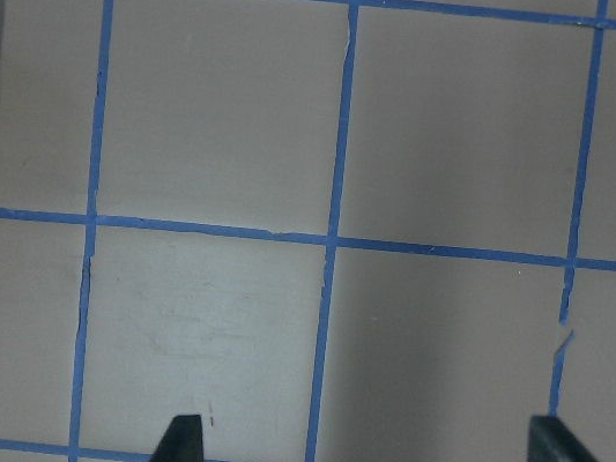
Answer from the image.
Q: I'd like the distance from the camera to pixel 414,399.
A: 0.544 m.
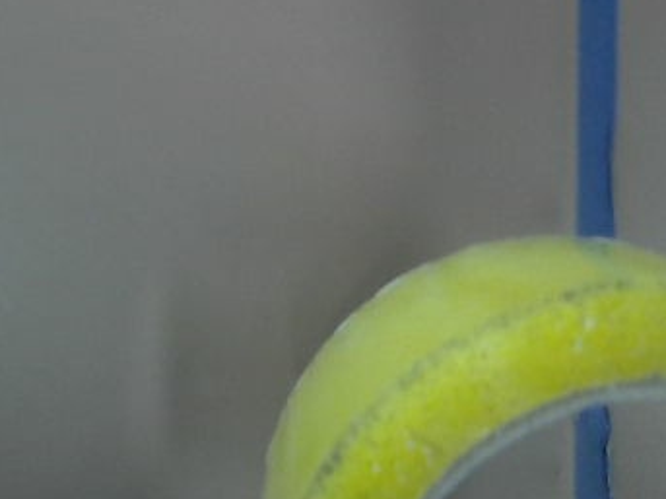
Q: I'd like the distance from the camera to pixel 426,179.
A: 0.241 m.
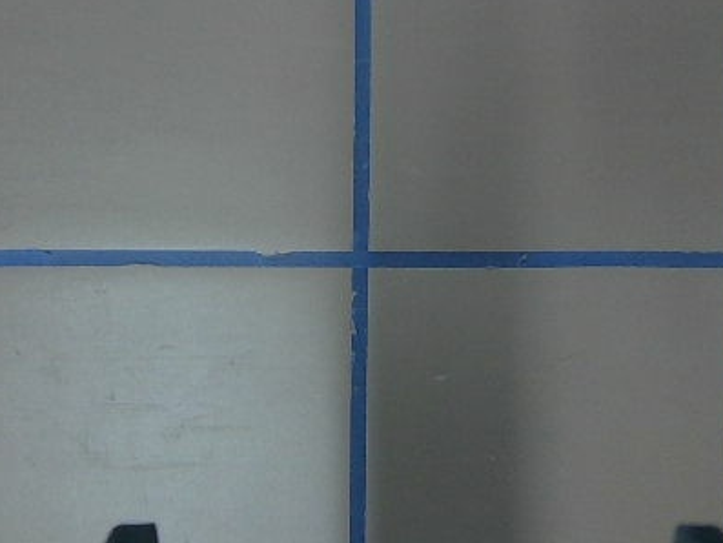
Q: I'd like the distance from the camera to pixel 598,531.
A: 0.549 m.
